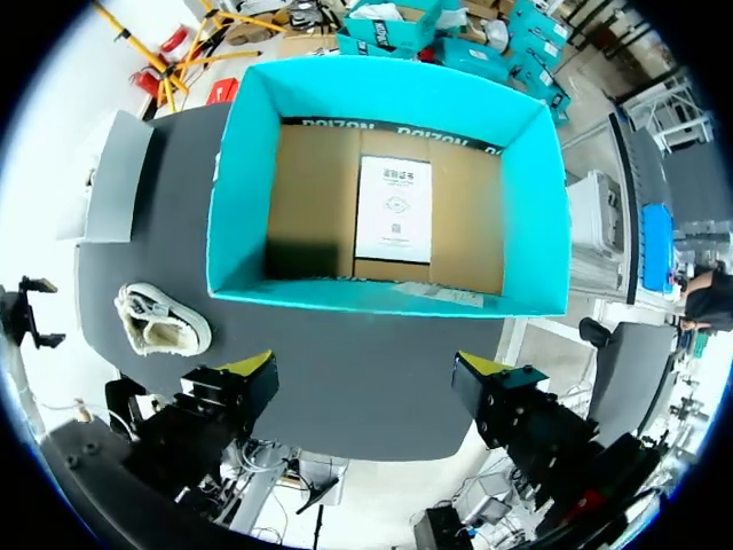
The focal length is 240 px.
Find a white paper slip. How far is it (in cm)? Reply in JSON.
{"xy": [395, 211], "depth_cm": 35.7}
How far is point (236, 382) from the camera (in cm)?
7.1
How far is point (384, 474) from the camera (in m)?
1.15
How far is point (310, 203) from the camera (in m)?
0.35
